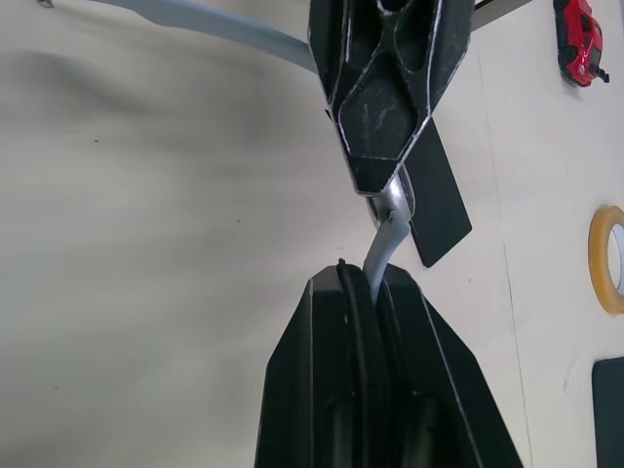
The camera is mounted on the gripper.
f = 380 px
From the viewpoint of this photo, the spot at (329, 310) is 7.0 cm away.
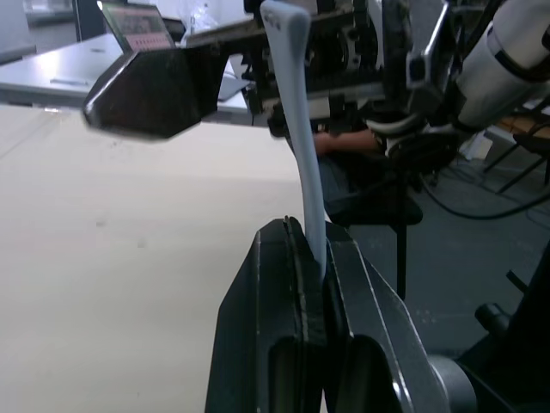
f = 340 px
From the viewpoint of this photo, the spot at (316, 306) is 6.1 cm away.
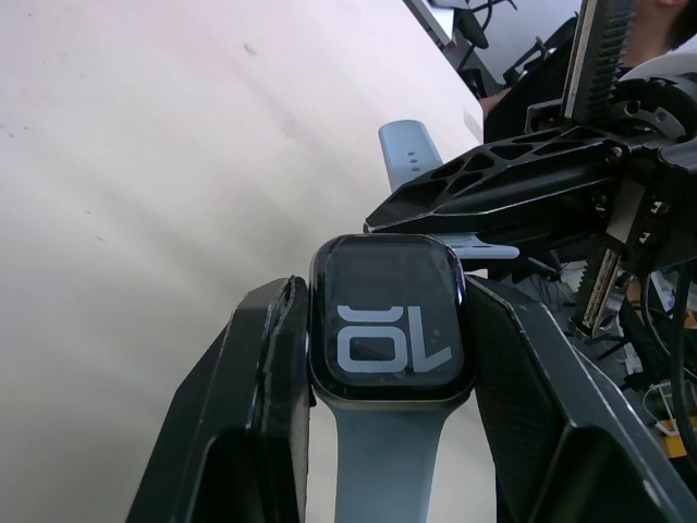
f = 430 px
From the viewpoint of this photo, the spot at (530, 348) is 6.4 cm away.
